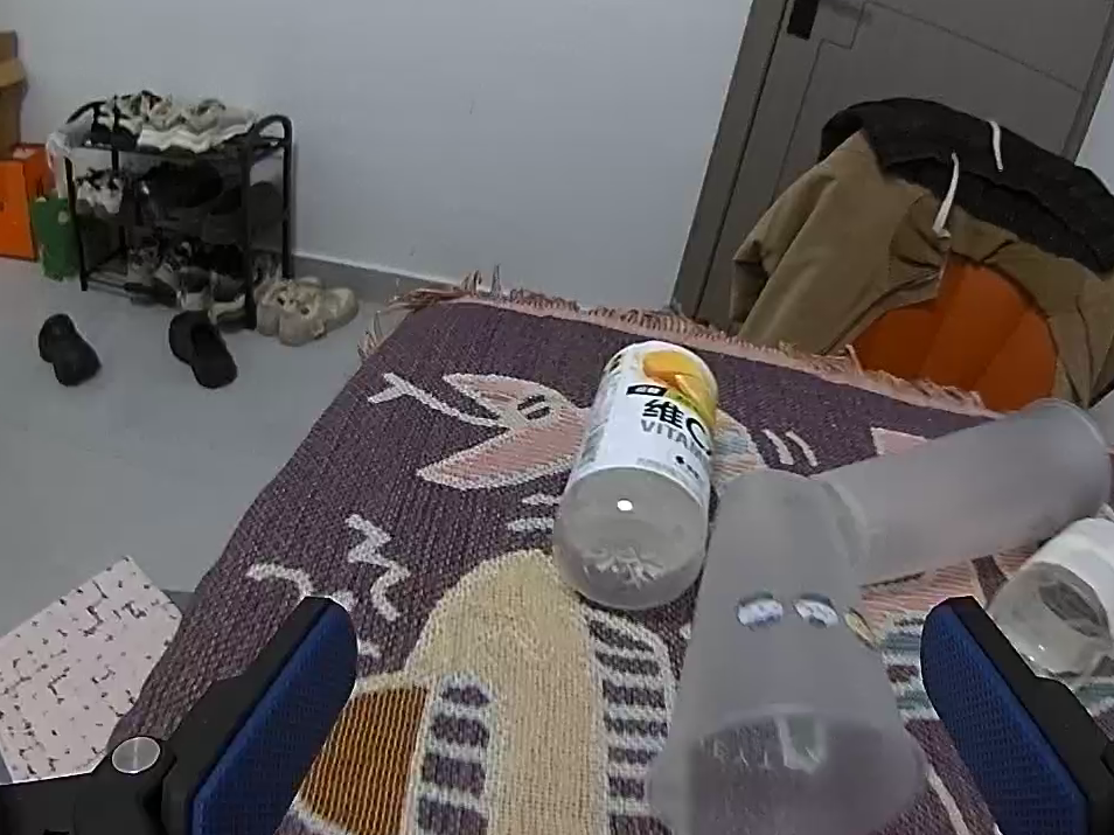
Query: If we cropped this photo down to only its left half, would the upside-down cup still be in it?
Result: no
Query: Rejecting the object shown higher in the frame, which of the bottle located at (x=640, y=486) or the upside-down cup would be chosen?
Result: the upside-down cup
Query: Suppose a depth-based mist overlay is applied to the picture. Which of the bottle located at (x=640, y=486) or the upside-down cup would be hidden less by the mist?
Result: the upside-down cup
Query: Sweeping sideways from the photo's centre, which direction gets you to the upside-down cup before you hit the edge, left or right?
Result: right
